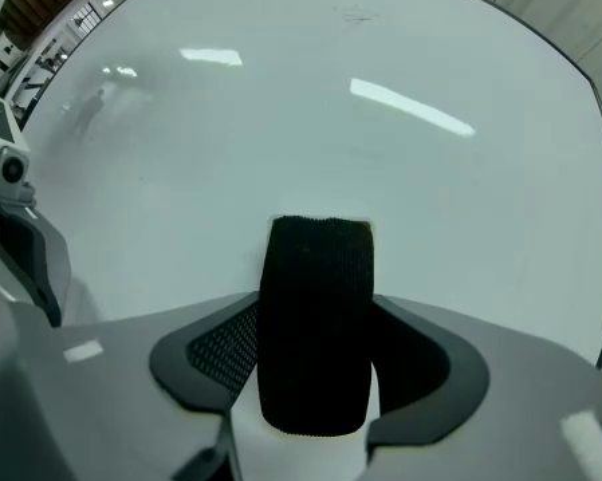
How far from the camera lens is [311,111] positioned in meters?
0.139

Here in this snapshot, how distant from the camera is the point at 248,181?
149 mm

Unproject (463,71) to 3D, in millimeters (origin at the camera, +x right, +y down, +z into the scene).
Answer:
(159, -161, 118)

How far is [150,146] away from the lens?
0.503 ft

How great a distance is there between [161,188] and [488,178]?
289mm

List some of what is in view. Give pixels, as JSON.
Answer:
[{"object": "black felt", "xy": [315, 322]}]

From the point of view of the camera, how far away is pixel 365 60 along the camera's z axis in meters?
0.129

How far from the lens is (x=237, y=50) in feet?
0.466

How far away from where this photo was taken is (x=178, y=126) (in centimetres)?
15.0

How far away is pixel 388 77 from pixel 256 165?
0.137 m

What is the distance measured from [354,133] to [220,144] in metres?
0.109

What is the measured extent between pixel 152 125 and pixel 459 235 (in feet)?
0.952

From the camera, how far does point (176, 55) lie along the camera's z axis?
147 mm

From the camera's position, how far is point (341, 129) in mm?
139

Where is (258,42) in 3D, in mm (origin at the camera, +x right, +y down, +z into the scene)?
(-48, -189, 139)
